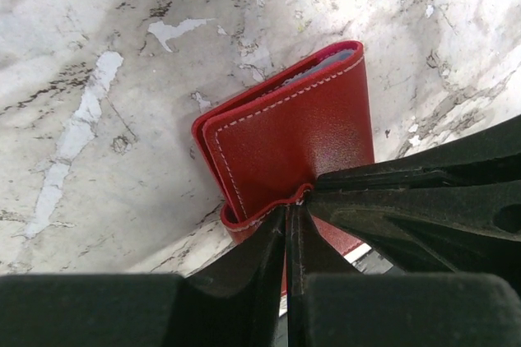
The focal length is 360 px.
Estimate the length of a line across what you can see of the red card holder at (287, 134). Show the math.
Physical size ≈ 4.5 cm
Edges: (263, 82), (317, 176)
Size in pixels = sqrt((317 - 263)^2 + (176 - 82)^2) = 108 px
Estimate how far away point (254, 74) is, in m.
0.134
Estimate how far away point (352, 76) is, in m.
0.140
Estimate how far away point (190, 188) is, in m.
0.139
